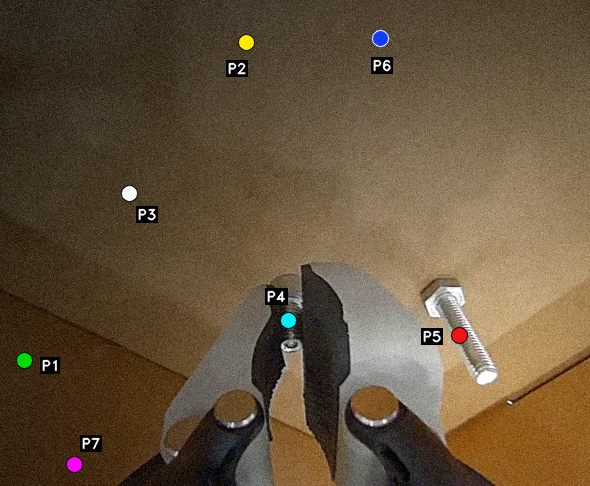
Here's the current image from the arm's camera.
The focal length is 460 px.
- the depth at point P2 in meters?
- 0.111 m
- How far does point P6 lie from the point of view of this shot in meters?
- 0.113 m
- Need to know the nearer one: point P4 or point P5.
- point P4
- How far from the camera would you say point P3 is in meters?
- 0.129 m
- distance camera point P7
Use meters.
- 0.120 m
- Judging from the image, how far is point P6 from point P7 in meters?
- 0.133 m
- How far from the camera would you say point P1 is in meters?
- 0.131 m
